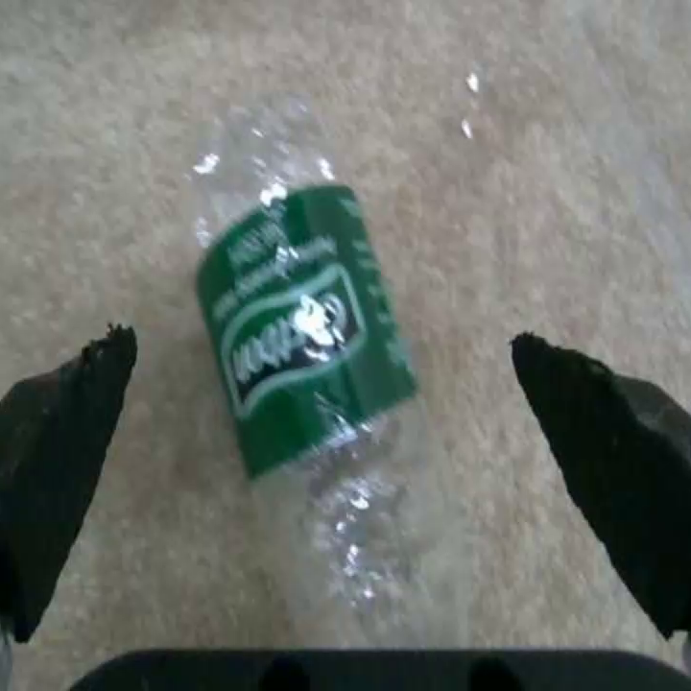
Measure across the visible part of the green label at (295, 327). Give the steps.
Physical size ≈ 5.3 cm
Edges: (216, 353), (387, 297)
Size in the image = sqrt((387 - 216)^2 + (353 - 297)^2) = 180 px
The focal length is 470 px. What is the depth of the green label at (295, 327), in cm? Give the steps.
Depth = focal length * physical size / size in the image = 470 * 5.3 / 180 = 13.8 cm
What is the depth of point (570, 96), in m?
0.297
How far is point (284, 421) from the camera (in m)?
0.132
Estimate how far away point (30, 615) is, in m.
0.076
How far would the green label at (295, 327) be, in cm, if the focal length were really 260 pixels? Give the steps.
Depth = focal length * physical size / size in the image = 260 * 5.3 / 180 = 7.7 cm
